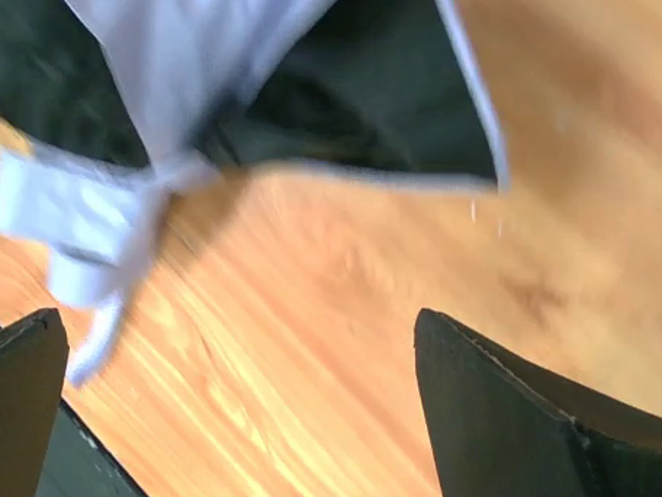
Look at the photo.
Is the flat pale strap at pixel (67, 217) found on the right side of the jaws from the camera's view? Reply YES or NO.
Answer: NO.
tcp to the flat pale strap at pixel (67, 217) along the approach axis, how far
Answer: 95 millimeters.
